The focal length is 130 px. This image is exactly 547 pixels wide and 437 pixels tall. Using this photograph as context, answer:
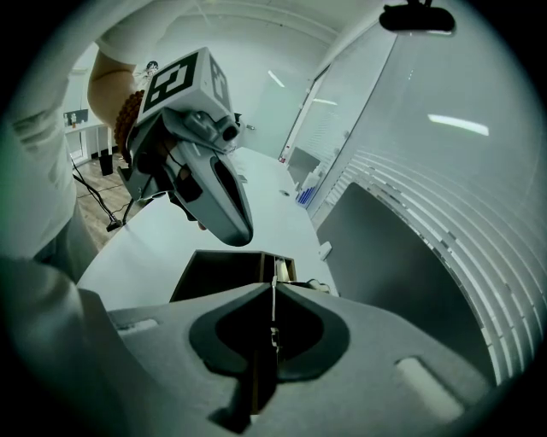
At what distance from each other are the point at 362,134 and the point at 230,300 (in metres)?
0.602

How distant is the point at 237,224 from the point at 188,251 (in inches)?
9.48

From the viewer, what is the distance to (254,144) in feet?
7.634

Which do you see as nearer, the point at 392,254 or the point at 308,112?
the point at 392,254

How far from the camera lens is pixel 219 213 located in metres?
0.100

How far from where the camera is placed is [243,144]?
7.715 ft

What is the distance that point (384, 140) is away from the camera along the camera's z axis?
28.5 centimetres

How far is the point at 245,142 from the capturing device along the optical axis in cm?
232.5

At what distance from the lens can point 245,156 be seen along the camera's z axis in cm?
103.1

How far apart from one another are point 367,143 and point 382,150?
0.268 feet

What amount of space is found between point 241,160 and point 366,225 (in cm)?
92.4

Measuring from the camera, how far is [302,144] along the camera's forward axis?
1.089 metres

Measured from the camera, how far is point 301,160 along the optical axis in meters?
0.897

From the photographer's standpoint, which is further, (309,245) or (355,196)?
(309,245)

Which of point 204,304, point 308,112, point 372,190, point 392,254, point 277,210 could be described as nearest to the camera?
point 204,304

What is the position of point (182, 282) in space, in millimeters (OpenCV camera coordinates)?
(-125, 86, 141)

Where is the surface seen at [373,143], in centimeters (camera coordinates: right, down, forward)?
(32.4, -24.7, 32.4)

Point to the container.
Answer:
[217,272]
